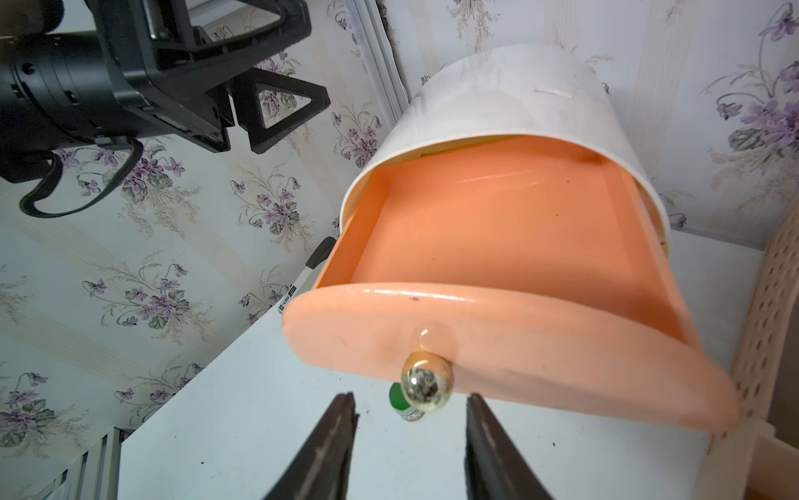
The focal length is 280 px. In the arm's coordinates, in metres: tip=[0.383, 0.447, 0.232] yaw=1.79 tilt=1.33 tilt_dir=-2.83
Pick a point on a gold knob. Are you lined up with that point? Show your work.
Gold knob: pixel (427, 386)
Spot straight below the gripper: below the picture
Gap right in the picture: about 0.004 m
Gap up in the picture: about 0.013 m
Picture right, in the arm's axes = (cos(yaw), sin(yaw)) = (cos(1.79), sin(1.79)) = (-0.217, 0.976)
Picture up, in the arm's axes = (-sin(yaw), cos(yaw)) = (-0.976, -0.217)
Move = gap right * picture right + gap up * picture up = 0.004 * (-0.217, 0.976) + 0.013 * (-0.976, -0.217) = (-0.014, 0.001) m
New position = tip + move = (0.383, 0.447) + (-0.014, 0.001) = (0.369, 0.448) m
Length of the move = sqrt((-0.014)^2 + 0.001^2) = 0.014 m
Lined up (within 0.02 m)? 0.014 < 0.02, so yes
